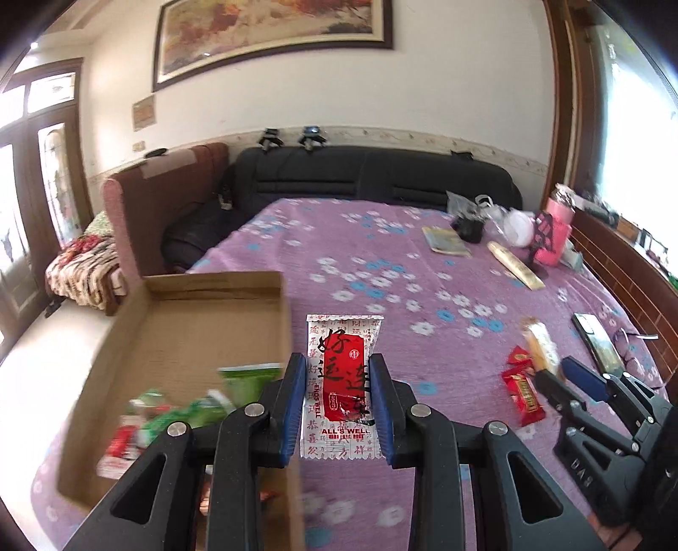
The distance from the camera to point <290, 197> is 144.0 centimetres.
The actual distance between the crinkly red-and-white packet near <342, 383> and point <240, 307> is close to 23.7 centimetres.
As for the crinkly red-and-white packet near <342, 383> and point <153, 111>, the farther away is point <153, 111>.
